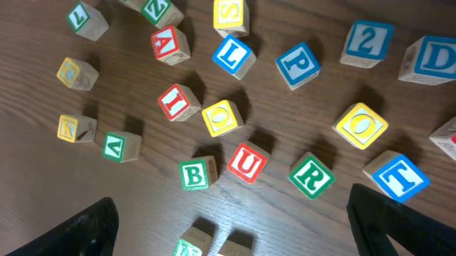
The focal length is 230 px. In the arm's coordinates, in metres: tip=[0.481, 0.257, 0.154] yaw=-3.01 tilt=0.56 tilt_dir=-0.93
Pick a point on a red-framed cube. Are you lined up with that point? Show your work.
Red-framed cube: pixel (251, 157)
Spot straight below the gripper: (269, 167)
Error right in the image ~ -0.014 m
Error up in the image ~ 0.012 m
Image right, in the arm's axes = (cos(yaw), sin(yaw)) = (cos(-3.01), sin(-3.01)) = (-0.991, -0.131)
Image up, in the arm's axes = (-sin(yaw), cos(yaw)) = (0.131, -0.991)
Move = error right * image right + error up * image up = -0.014 * (-0.991, -0.131) + 0.012 * (0.131, -0.991) = (0.015, -0.010) m
New position = tip + move = (0.481, 0.257) + (0.015, -0.010) = (0.496, 0.247) m
Distance to move = sqrt(0.015**2 + (-0.010)**2) = 0.018 m
Lined up (within 0.02 m)? 0.018 < 0.02, so yes
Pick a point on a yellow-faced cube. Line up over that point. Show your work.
Yellow-faced cube: pixel (360, 125)
Spot straight below the gripper: (269, 167)
Error right in the image ~ 0.079 m
Error up in the image ~ 0.042 m
Image right, in the arm's axes = (cos(yaw), sin(yaw)) = (cos(-3.01), sin(-3.01)) = (-0.991, -0.131)
Image up, in the arm's axes = (-sin(yaw), cos(yaw)) = (0.131, -0.991)
Move = error right * image right + error up * image up = 0.079 * (-0.991, -0.131) + 0.042 * (0.131, -0.991) = (-0.073, -0.052) m
New position = tip + move = (0.481, 0.257) + (-0.073, -0.052) = (0.408, 0.205) m
Distance to move = sqrt((-0.073)**2 + (-0.052)**2) = 0.090 m
Lined up before moving (within 0.02 m)? 0.090 >= 0.02, so no
